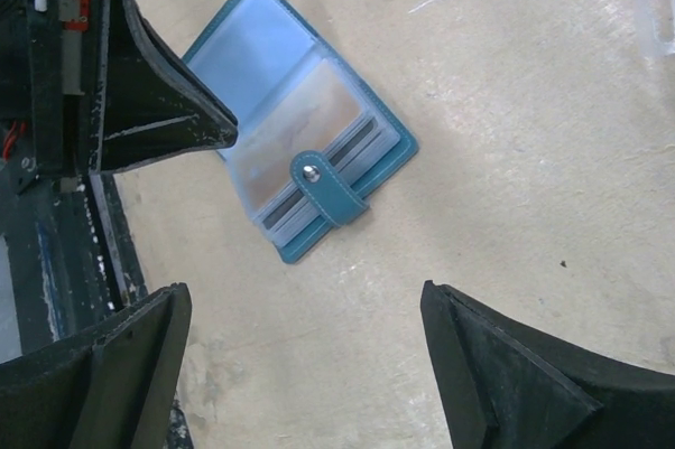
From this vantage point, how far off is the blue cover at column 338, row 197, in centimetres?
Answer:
25.2 centimetres
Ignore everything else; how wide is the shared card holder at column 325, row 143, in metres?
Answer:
0.100 metres
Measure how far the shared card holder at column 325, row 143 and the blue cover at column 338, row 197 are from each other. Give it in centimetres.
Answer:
3.4 centimetres
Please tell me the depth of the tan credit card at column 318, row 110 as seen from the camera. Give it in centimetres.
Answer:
28.0 centimetres
